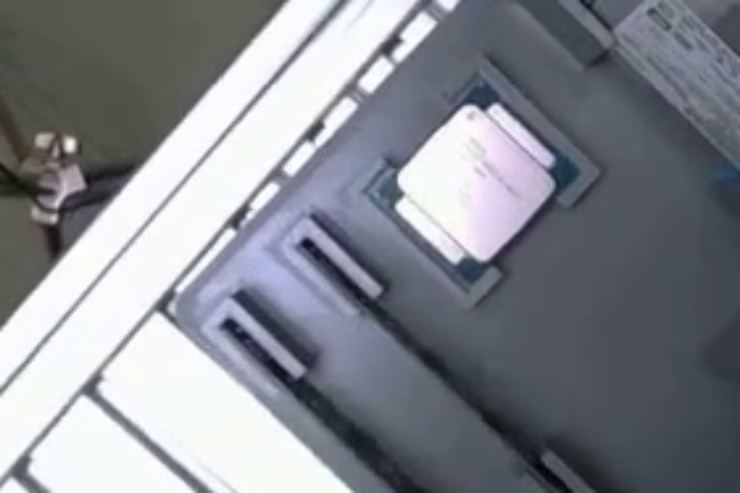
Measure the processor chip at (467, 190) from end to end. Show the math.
Physical span ≈ 4.7 cm
Edge pixels: (424, 234), (525, 133)
Apparent span = √((525 - 424)² + (234 - 133)²) = 143 px
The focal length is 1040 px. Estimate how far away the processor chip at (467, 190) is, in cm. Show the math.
Distance = focal length · physical span / apparent span = 1040 · 4.7 / 143 = 34.2 cm
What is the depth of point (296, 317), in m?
0.355
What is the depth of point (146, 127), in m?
1.190
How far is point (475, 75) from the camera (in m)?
0.345
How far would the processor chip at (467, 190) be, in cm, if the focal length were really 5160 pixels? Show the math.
Distance = focal length · physical span / apparent span = 5160 · 4.7 / 143 = 169.6 cm
